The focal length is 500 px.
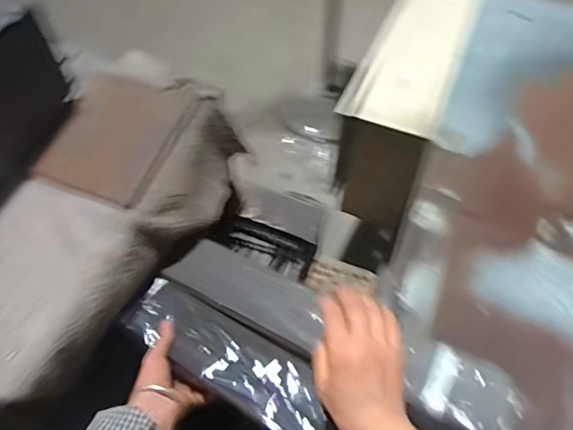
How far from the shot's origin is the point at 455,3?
1263 mm

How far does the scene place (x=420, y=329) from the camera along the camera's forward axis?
861mm

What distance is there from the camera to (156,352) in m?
0.642

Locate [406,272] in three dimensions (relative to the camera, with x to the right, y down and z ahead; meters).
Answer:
(0.208, 0.100, 0.885)

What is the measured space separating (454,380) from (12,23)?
26.38 inches

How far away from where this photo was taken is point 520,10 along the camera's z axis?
1272 millimetres

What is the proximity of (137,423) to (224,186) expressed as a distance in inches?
14.13

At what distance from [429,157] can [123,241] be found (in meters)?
0.645

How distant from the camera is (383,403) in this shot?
468 millimetres

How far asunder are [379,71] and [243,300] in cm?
66.0

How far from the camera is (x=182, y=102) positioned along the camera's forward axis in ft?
2.482

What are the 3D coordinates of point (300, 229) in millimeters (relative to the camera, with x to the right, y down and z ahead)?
(28, 30, 1023)

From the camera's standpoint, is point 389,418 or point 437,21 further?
point 437,21

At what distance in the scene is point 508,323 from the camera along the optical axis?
879 millimetres

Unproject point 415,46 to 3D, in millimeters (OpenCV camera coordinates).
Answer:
(299, -391, 1187)

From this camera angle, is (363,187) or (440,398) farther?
(363,187)

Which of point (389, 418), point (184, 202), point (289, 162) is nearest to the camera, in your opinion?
point (389, 418)

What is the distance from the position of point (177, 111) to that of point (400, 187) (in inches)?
30.16

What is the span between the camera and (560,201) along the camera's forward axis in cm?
97.8

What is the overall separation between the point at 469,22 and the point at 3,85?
101.8cm

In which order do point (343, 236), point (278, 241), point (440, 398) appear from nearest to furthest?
1. point (440, 398)
2. point (278, 241)
3. point (343, 236)

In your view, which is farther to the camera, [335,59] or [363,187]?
[335,59]

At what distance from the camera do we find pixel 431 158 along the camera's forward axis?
1.020 meters
